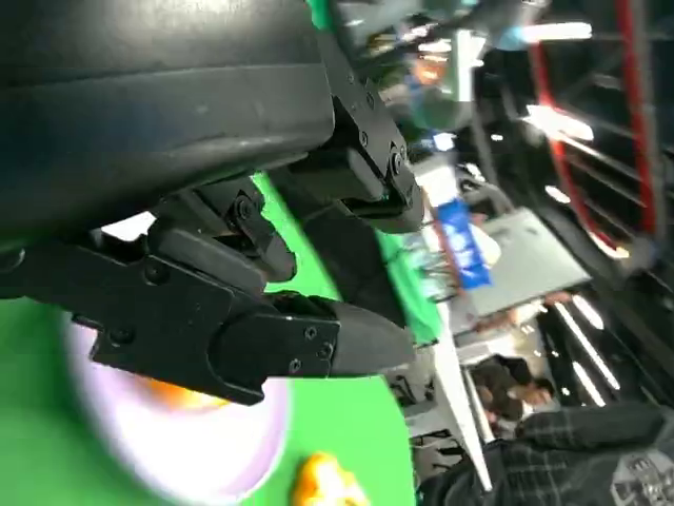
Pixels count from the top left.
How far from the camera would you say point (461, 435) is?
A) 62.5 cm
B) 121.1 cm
B)
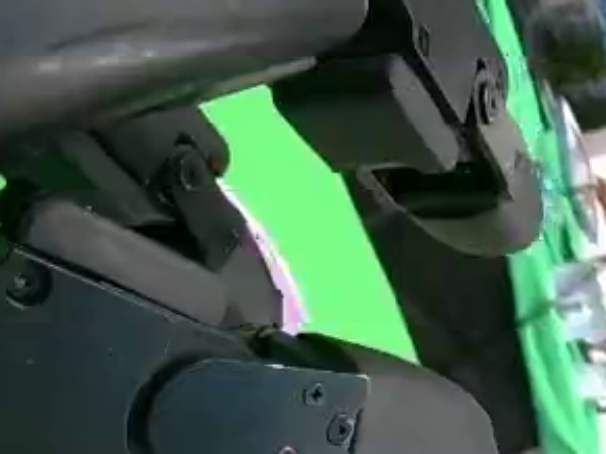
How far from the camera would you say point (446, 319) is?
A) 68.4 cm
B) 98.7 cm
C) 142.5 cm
B)
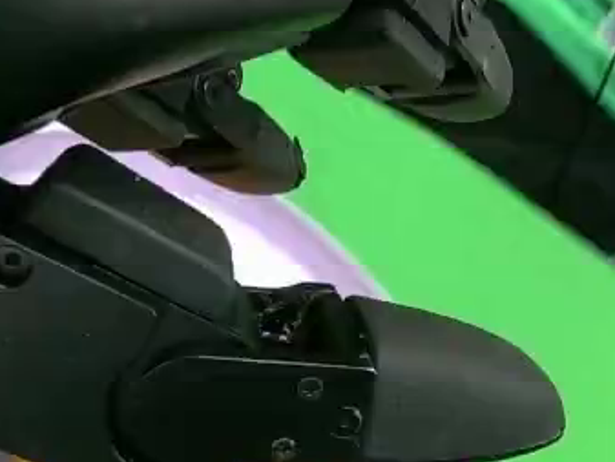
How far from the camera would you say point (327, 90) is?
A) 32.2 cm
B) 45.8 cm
B)
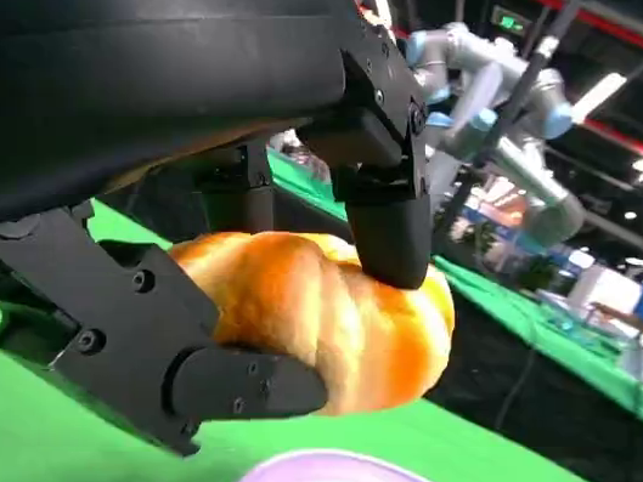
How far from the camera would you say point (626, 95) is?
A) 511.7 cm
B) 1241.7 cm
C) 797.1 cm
A)
